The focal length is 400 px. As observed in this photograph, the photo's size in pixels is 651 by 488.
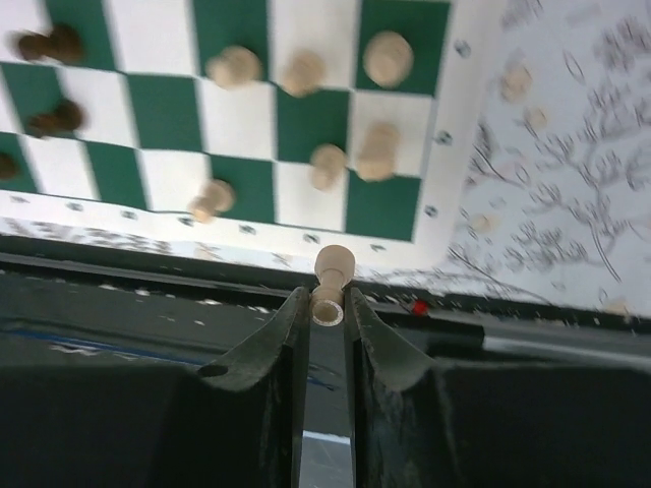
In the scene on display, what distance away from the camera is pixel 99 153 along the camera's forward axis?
218 millimetres

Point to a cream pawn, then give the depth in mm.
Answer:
(331,267), 154 mm

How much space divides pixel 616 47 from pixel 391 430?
0.175 m

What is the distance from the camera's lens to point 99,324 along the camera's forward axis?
0.296m

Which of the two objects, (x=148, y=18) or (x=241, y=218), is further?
(x=241, y=218)

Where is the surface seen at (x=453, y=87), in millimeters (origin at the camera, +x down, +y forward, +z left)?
(-69, 171, -53)

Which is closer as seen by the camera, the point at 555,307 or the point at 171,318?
the point at 555,307

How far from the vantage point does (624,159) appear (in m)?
0.175

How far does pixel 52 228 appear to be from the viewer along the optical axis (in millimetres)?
254

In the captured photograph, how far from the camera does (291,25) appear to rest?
0.555ft

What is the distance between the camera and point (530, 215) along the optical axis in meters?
0.196

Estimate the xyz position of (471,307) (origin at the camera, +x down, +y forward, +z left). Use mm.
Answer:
(36, 240, -85)

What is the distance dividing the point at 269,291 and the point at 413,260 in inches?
3.74

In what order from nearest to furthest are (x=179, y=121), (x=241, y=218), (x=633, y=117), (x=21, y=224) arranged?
(x=633, y=117) → (x=179, y=121) → (x=241, y=218) → (x=21, y=224)

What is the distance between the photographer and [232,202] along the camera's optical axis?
0.721 feet

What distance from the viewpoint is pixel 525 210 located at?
195 mm

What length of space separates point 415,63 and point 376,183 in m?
0.057

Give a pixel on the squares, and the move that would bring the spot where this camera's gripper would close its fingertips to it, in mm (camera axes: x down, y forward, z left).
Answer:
(163, 107), offset (-90, 48, 81)

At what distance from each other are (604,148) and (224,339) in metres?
0.246
